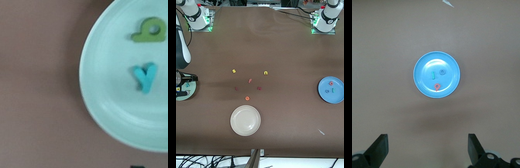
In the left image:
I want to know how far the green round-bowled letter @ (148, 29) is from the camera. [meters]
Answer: 0.294m
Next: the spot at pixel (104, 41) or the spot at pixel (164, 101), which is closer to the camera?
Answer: the spot at pixel (104, 41)
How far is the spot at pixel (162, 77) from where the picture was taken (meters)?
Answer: 0.325m
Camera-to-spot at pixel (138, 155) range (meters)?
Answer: 0.383m
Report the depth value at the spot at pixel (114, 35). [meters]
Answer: 0.295m
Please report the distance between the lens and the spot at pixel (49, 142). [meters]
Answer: 0.368m
